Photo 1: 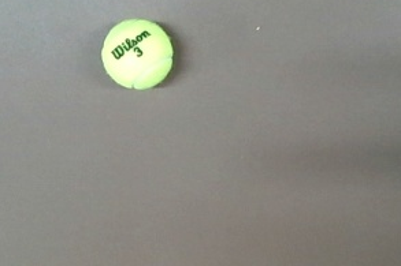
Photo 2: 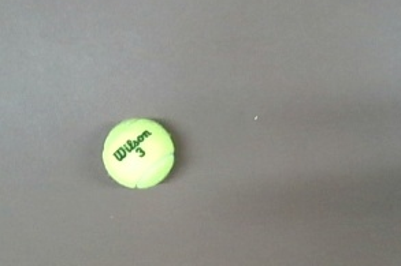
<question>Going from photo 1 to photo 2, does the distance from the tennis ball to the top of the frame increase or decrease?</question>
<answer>increase</answer>
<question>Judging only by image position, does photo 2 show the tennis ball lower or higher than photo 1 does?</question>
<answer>lower</answer>
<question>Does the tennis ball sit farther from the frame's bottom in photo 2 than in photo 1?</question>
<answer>no</answer>
